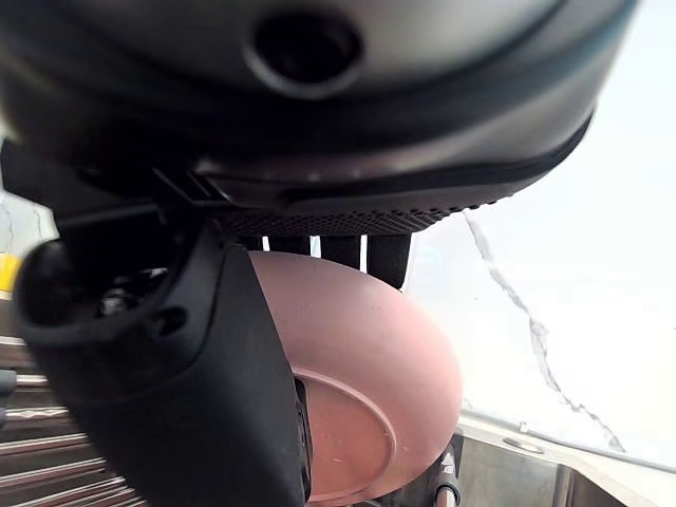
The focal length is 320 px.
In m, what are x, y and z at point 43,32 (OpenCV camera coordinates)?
(-0.036, -0.029, 0.038)

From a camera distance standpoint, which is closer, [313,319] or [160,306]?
[160,306]

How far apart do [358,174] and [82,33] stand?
0.139 feet

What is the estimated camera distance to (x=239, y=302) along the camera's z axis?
6.3 centimetres

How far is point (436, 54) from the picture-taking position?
0.147 feet

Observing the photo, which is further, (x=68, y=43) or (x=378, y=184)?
(x=378, y=184)

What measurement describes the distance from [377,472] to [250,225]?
10.8cm

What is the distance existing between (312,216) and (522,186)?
4.6 cm

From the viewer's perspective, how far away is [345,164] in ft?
0.186

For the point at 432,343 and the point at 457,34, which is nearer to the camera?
the point at 457,34

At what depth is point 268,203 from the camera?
6.2 cm

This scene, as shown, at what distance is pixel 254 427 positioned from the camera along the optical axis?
6.4cm

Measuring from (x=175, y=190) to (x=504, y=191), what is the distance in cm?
6.4

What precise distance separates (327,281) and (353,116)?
2.80 inches

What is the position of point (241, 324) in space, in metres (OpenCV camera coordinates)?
(-0.019, 0.012, 0.063)

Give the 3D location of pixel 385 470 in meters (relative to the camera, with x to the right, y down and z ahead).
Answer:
(0.018, 0.080, 0.124)

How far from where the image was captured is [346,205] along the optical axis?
66 millimetres

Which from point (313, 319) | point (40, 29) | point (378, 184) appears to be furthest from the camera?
point (313, 319)

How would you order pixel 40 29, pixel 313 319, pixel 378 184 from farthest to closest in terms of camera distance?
pixel 313 319 → pixel 378 184 → pixel 40 29

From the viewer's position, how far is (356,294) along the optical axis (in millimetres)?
112

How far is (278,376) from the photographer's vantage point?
0.074m

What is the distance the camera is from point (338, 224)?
8.6 centimetres

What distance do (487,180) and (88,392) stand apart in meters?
0.077
